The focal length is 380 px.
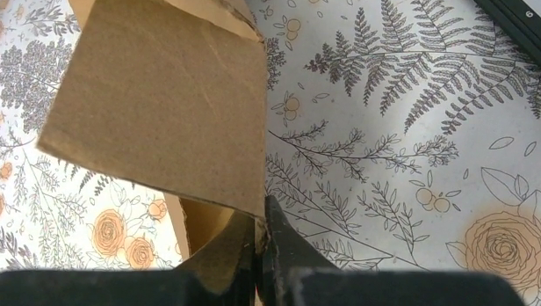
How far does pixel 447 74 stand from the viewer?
22.8 centimetres

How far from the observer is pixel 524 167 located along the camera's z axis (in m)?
0.20

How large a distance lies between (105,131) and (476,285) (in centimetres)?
6.6

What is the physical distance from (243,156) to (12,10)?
503 millimetres

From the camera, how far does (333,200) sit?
0.800 feet

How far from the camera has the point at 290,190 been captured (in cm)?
25.8

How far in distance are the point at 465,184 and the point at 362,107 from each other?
0.248 ft

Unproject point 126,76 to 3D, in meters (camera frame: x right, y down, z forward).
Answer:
(-0.031, -0.016, 0.080)

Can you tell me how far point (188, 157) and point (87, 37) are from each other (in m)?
0.03

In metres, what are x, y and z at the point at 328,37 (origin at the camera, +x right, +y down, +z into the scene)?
(0.040, -0.080, 0.265)

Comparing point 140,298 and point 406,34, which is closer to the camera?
point 140,298

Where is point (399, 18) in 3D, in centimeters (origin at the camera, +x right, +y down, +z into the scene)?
(8.3, -8.6, 24.6)

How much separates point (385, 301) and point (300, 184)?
0.22 metres

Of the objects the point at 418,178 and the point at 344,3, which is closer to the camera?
the point at 418,178

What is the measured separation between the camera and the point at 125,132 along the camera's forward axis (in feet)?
0.25

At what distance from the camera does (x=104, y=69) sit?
7.8cm

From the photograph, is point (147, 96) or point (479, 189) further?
point (479, 189)

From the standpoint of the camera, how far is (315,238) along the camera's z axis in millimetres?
245

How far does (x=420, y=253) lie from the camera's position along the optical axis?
8.55 inches

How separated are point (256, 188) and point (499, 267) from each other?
171 millimetres

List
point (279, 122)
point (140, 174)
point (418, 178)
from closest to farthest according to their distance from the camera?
point (140, 174)
point (418, 178)
point (279, 122)

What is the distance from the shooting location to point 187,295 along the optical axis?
0.03 meters

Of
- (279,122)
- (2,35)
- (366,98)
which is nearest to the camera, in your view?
(366,98)
